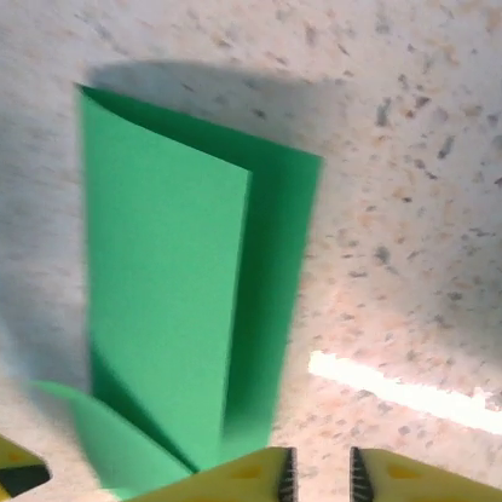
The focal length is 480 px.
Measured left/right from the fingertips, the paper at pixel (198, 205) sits 3.2 centimetres left.
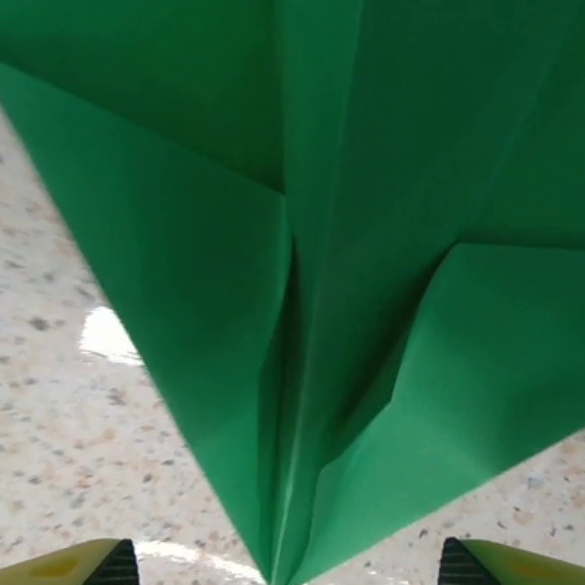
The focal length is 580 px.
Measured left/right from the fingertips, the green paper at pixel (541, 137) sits 4.0 centimetres right.
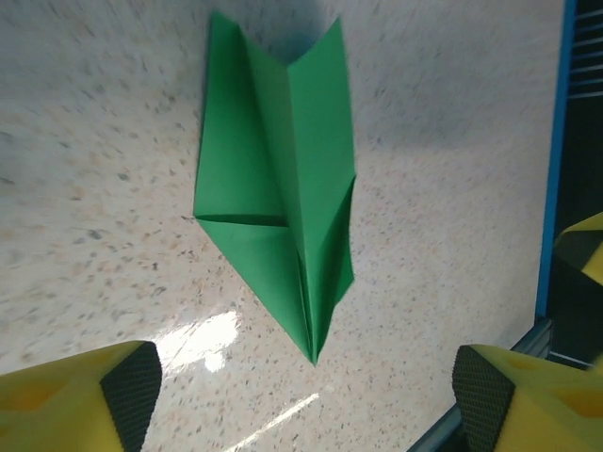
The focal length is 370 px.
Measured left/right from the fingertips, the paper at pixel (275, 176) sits 1.7 centimetres left.
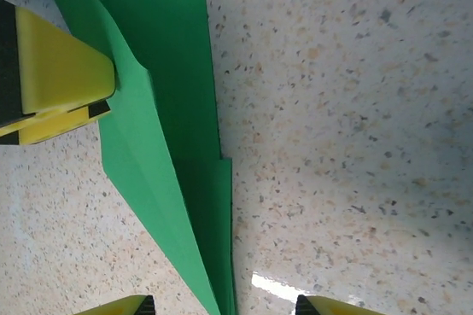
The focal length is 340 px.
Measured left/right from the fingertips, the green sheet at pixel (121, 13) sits 5.5 centimetres left.
